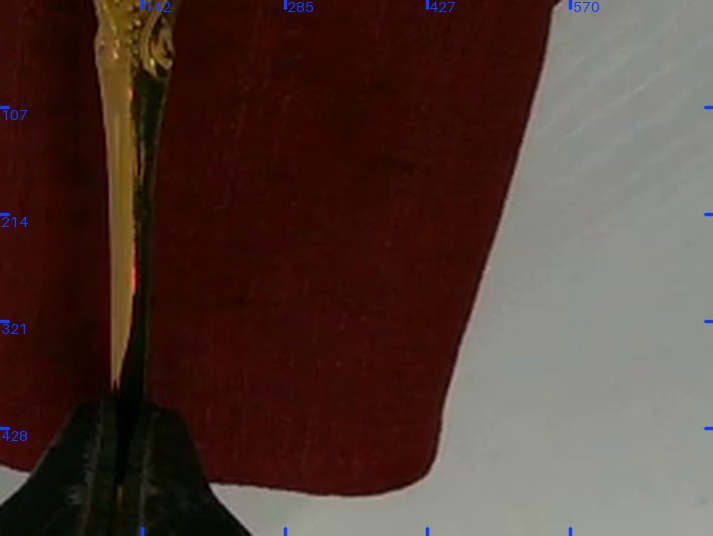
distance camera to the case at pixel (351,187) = 15.7 cm
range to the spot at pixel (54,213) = 14.3 cm
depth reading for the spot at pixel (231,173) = 15.0 cm
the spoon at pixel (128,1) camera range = 12.0 cm
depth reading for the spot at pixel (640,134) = 19.6 cm
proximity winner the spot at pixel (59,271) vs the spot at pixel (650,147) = The spot at pixel (59,271)
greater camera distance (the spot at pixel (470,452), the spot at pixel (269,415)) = The spot at pixel (470,452)
